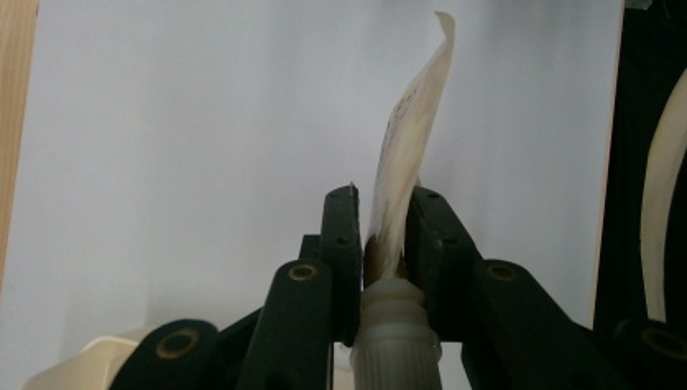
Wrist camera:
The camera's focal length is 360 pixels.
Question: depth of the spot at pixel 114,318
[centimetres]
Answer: That's 31.3 centimetres.

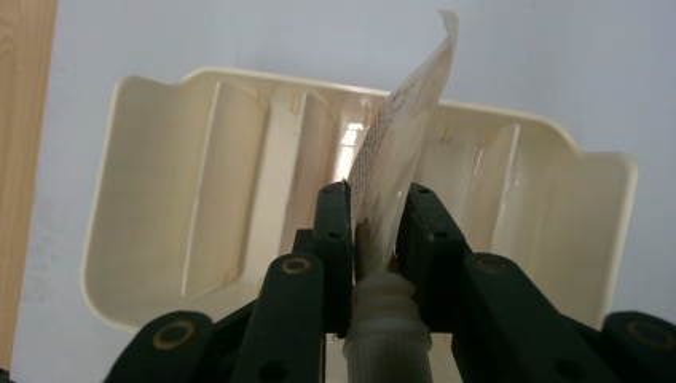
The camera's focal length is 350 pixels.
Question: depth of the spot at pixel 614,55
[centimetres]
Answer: That's 21.2 centimetres.

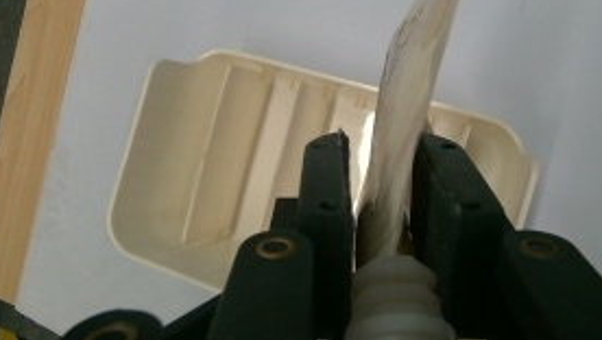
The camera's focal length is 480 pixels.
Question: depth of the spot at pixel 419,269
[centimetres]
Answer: That's 8.5 centimetres.

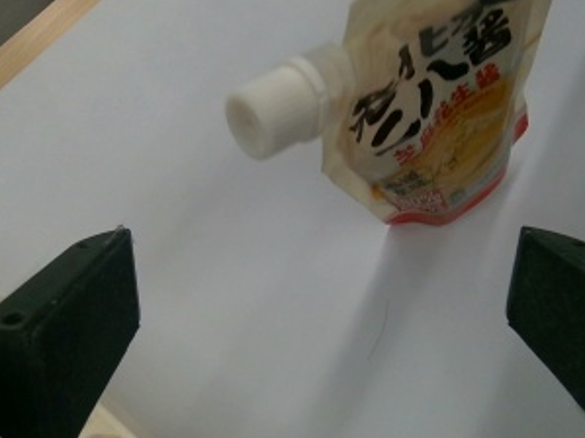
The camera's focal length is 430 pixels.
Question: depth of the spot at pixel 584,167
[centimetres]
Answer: That's 23.5 centimetres.

